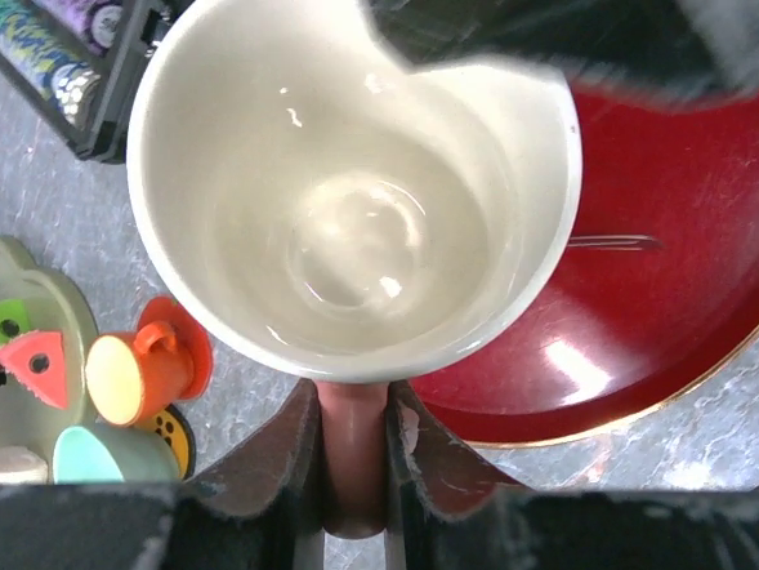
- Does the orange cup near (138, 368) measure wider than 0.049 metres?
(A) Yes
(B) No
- A
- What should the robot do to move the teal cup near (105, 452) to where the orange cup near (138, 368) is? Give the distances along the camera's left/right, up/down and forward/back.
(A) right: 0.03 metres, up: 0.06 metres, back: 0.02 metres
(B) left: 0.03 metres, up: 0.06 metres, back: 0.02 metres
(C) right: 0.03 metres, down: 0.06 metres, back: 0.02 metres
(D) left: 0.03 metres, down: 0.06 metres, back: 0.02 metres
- A
